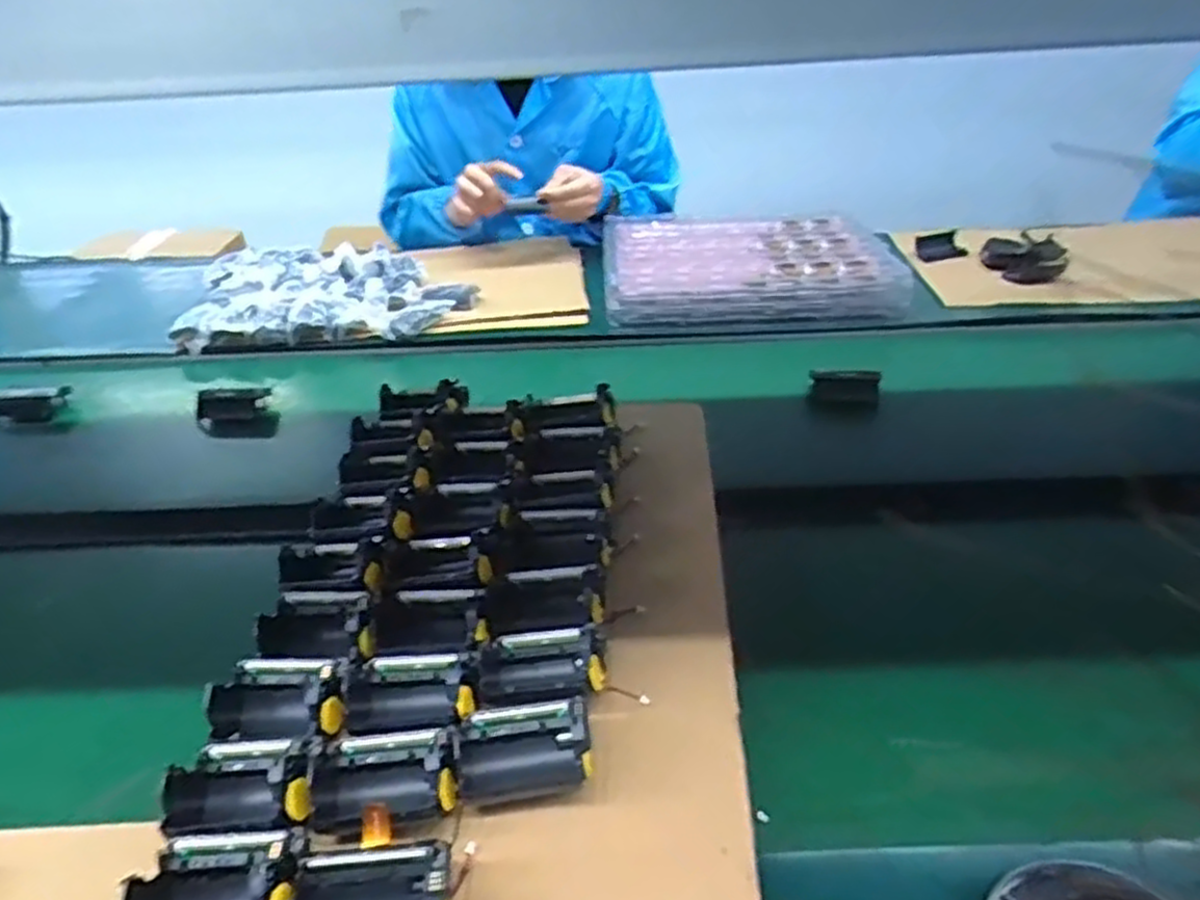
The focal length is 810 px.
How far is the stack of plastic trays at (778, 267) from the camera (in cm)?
110.9
